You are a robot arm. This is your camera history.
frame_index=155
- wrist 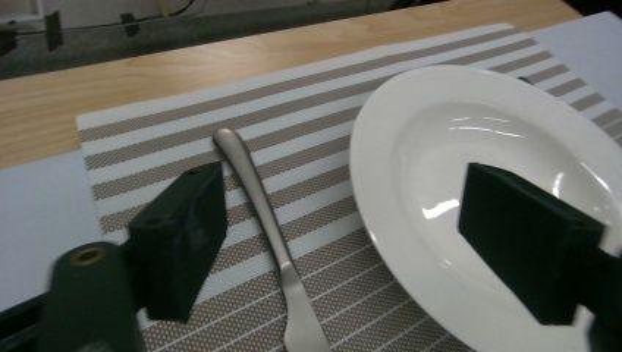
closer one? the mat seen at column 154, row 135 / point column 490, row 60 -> mat seen at column 154, row 135
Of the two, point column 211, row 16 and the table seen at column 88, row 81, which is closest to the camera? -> table seen at column 88, row 81
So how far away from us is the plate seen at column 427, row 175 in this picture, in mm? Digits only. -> 224
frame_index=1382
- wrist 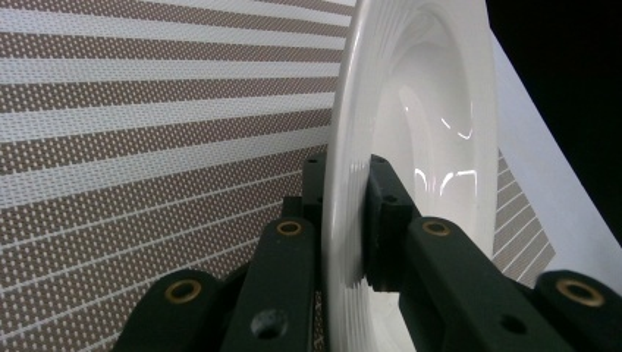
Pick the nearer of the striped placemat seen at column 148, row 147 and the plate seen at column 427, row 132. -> striped placemat
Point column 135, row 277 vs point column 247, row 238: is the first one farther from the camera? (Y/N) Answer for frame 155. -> N
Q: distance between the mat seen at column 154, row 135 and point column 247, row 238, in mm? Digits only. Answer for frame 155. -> 97
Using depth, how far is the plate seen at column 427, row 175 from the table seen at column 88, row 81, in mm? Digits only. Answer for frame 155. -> 273
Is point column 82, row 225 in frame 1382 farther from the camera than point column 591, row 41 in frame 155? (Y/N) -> N
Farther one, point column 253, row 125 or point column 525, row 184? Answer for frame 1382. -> point column 525, row 184
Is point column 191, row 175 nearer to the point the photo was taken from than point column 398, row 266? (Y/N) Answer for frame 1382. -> N
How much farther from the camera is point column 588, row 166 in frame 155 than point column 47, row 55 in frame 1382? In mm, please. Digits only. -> 104
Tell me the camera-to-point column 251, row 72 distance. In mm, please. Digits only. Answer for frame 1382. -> 177
